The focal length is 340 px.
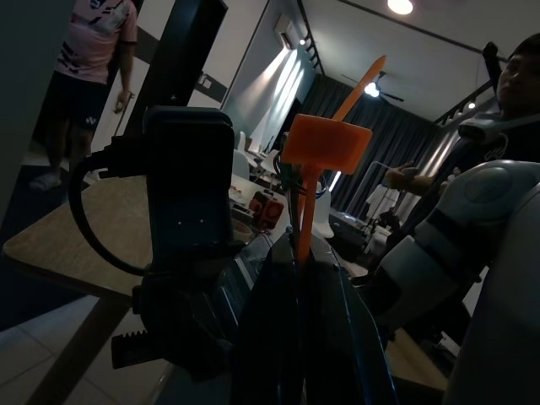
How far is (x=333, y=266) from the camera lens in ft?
0.273

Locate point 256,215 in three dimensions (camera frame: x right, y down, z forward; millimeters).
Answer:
(-34, 27, 907)

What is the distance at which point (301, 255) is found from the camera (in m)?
0.088

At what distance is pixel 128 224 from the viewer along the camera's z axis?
58.5 centimetres

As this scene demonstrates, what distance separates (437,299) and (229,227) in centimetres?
21.6

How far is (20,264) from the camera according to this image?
0.356m

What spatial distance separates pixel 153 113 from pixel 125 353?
11.6cm

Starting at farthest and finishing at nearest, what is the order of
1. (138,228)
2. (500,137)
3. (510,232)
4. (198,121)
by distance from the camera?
(500,137) > (138,228) > (510,232) > (198,121)

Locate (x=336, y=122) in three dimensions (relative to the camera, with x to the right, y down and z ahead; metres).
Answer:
(0.018, -0.022, 0.090)

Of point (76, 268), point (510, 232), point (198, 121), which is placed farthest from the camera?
point (76, 268)

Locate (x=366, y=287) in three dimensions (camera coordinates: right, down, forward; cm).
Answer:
(9.7, 8.2, 33.6)

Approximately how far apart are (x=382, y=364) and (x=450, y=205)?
0.927 feet

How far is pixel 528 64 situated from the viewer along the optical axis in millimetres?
921

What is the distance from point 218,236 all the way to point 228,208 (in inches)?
0.71

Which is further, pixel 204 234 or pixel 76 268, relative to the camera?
pixel 76 268

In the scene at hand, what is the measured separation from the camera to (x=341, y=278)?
80mm

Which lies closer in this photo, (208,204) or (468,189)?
(208,204)

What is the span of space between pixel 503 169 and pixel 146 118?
11.27 inches

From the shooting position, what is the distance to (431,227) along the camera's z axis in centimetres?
30.8

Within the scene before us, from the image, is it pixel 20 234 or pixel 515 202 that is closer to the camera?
pixel 515 202

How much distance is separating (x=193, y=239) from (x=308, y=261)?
0.398ft

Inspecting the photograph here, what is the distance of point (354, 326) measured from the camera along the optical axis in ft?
0.226

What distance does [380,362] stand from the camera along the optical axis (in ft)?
0.209
